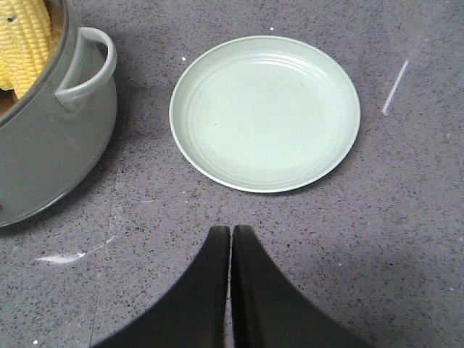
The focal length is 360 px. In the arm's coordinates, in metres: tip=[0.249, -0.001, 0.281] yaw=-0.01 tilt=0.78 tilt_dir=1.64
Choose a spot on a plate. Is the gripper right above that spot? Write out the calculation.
Plate: at (264, 114)
Spot straight below the gripper: (245, 297)
Error right in the image ~ 0.021 m
Error up in the image ~ 0.188 m
Image right, in the arm's axes = (cos(yaw), sin(yaw)) = (cos(-0.01), sin(-0.01)) = (1.000, -0.010)
Image up, in the arm's axes = (-sin(yaw), cos(yaw)) = (0.010, 1.000)
Move = error right * image right + error up * image up = 0.021 * (1.000, -0.010) + 0.188 * (0.010, 1.000) = (0.023, 0.188) m
Goal = tip + move = (0.249, -0.001) + (0.023, 0.188) = (0.272, 0.187) m
Distance to move = sqrt(0.023**2 + 0.188**2) = 0.189 m
Lined up (within 0.02 m)? 0.189 >= 0.02, so no
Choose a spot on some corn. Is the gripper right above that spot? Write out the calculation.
Corn: at (25, 18)
Spot straight below the gripper: (245, 297)
Error right in the image ~ -0.174 m
Error up in the image ~ 0.201 m
Image right, in the arm's axes = (cos(yaw), sin(yaw)) = (cos(-0.01), sin(-0.01)) = (1.000, -0.010)
Image up, in the arm's axes = (-sin(yaw), cos(yaw)) = (0.010, 1.000)
Move = error right * image right + error up * image up = -0.174 * (1.000, -0.010) + 0.201 * (0.010, 1.000) = (-0.172, 0.203) m
Goal = tip + move = (0.249, -0.001) + (-0.172, 0.203) = (0.077, 0.202) m
Distance to move = sqrt((-0.172)**2 + 0.203**2) = 0.266 m
Lined up (within 0.02 m)? 0.266 >= 0.02, so no
